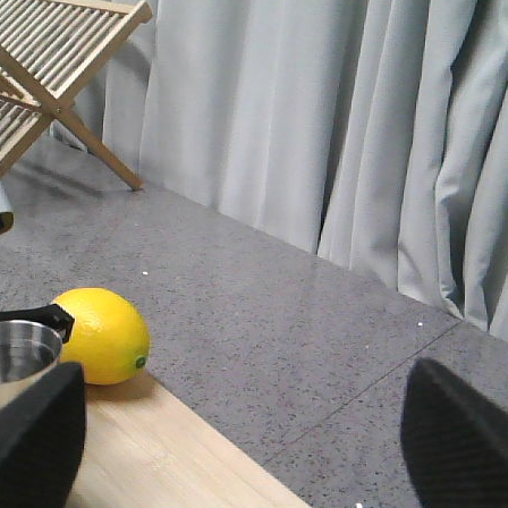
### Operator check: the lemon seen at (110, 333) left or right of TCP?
left

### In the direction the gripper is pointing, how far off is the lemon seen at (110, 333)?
0.232 m

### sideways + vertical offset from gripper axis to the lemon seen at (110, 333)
left 0.094 m, then down 0.114 m

